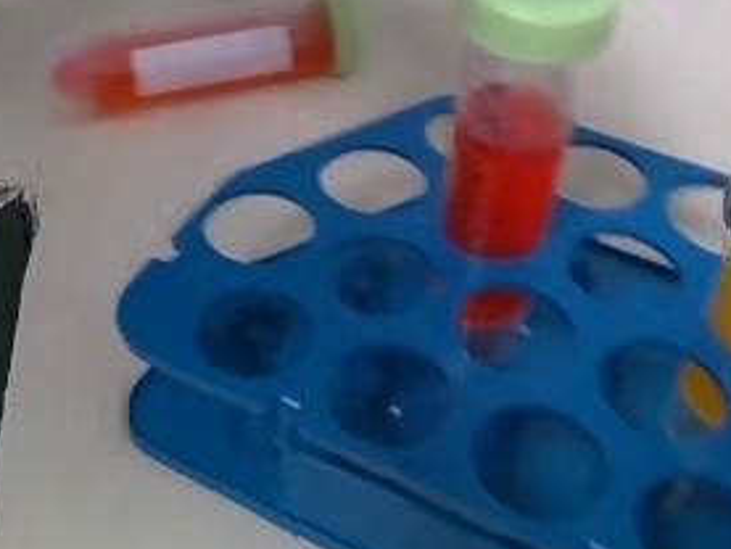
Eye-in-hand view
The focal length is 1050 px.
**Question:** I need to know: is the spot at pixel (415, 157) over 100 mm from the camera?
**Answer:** Yes

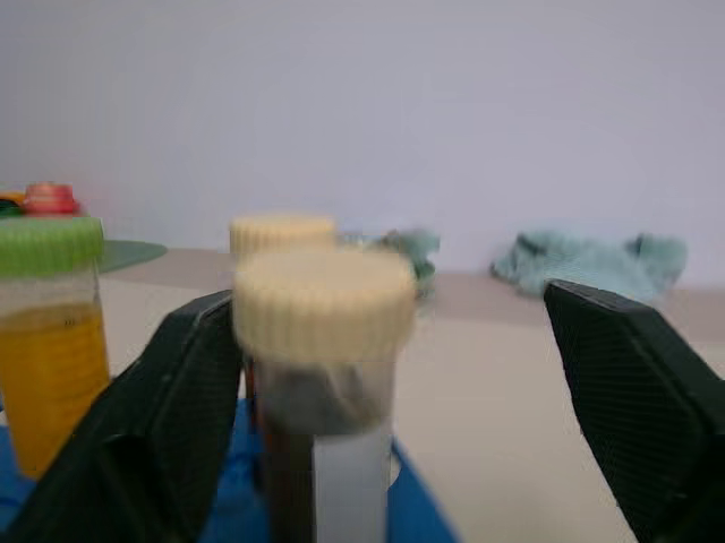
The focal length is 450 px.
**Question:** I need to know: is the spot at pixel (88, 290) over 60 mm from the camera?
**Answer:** Yes

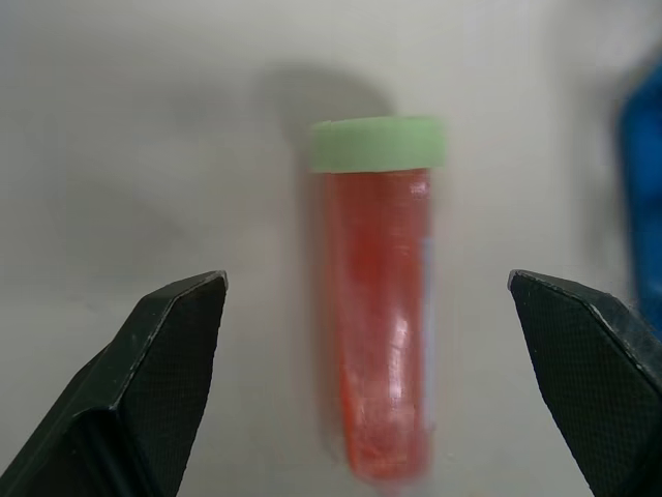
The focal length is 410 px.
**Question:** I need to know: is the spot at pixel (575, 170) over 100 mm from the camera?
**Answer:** Yes

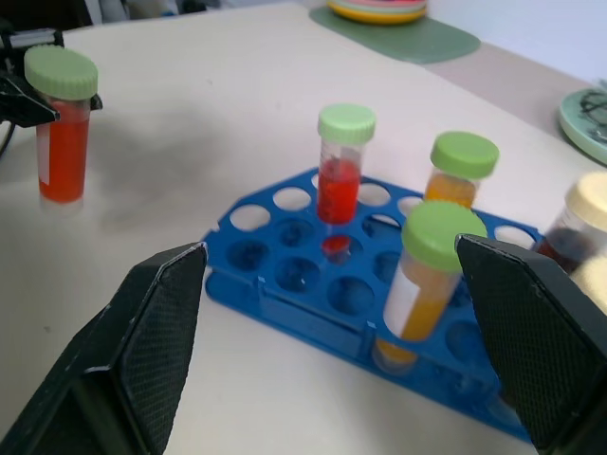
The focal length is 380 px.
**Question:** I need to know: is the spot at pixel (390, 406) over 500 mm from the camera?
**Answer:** No

